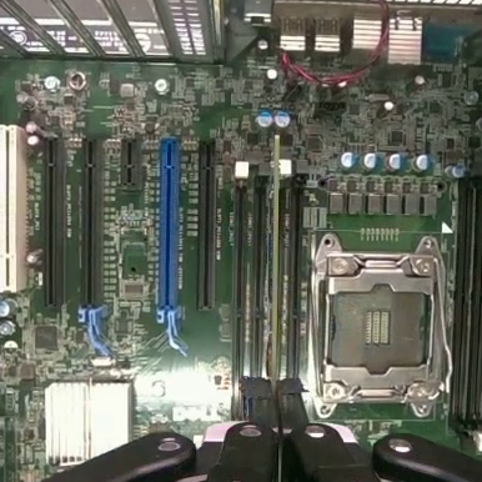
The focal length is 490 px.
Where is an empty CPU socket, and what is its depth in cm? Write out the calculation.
Pixel: (376, 322)
Edges: (378, 401), (382, 253)
Span in pixels = √((382 − 378)² + (401 − 253)²) = 148 px
True span ≈ 8.3 cm
Distance from the camera = focal length × true span / span in pixels = 490 × 8.3 / 148 = 27.5 cm
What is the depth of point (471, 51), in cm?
26.7
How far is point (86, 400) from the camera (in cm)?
26.5
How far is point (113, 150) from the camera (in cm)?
26.6
